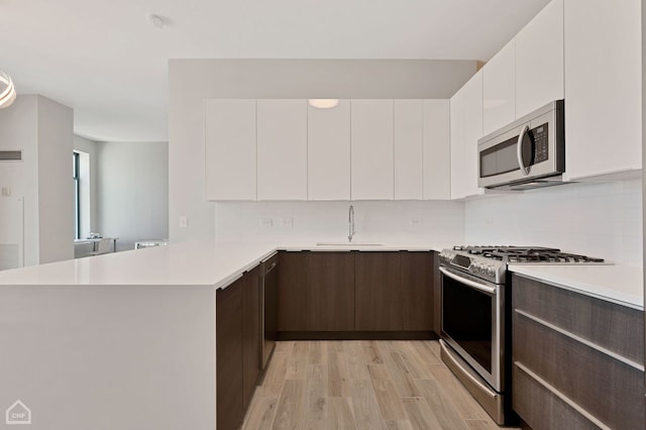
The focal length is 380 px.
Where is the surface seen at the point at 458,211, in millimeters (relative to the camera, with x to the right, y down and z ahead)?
(1377, -36, 3889)

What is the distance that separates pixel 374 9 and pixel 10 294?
9.51ft

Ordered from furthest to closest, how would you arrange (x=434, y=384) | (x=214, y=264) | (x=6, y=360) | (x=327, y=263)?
(x=327, y=263), (x=434, y=384), (x=214, y=264), (x=6, y=360)

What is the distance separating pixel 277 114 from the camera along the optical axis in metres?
3.58

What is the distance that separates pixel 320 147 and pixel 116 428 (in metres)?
2.75

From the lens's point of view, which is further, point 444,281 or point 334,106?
point 334,106

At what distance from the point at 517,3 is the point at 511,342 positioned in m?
2.48

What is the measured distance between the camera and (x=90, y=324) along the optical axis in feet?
4.23

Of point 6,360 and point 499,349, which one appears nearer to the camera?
point 6,360

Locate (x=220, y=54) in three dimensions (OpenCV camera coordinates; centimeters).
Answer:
(-102, -160, 380)

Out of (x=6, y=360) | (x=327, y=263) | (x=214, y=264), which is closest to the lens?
(x=6, y=360)

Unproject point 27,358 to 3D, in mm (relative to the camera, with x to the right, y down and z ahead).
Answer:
(-991, 483, 1286)

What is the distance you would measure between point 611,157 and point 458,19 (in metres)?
2.06

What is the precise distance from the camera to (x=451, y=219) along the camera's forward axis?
389cm

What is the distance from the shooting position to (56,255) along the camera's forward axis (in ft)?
18.6

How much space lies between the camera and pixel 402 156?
3.60 m

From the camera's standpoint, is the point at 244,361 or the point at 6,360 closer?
the point at 6,360

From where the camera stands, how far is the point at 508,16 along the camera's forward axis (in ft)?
10.1

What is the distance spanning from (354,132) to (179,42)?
1.82m

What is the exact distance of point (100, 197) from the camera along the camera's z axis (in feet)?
28.1

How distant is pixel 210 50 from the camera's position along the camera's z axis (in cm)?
373

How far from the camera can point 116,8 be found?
297 cm

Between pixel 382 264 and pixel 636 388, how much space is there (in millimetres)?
2128
